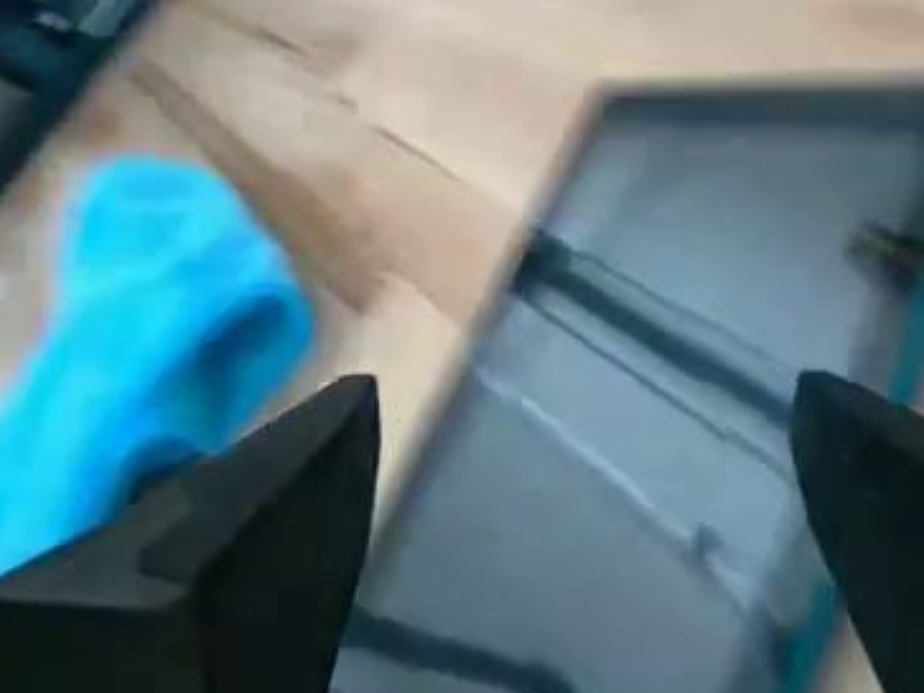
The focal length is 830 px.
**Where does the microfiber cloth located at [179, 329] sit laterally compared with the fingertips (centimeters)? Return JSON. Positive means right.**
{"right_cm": -12.7}

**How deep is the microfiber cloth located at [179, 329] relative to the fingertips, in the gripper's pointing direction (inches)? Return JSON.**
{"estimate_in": 6.2}

